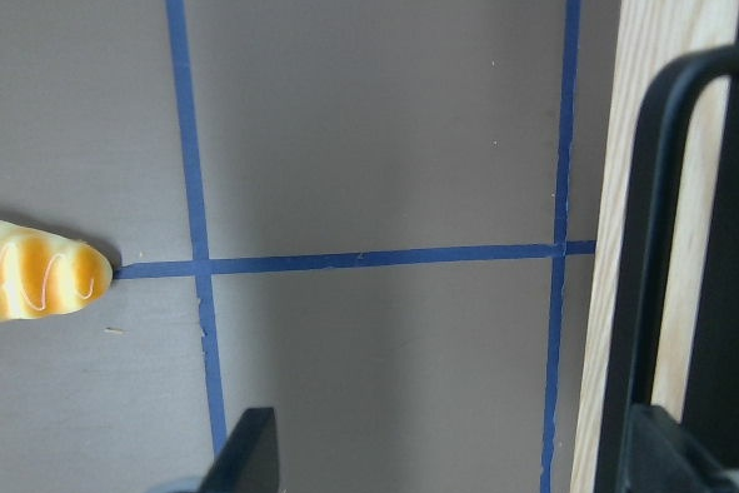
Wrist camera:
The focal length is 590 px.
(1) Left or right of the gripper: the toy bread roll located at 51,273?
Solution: left
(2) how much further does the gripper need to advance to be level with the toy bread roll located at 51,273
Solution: about 17.0 cm
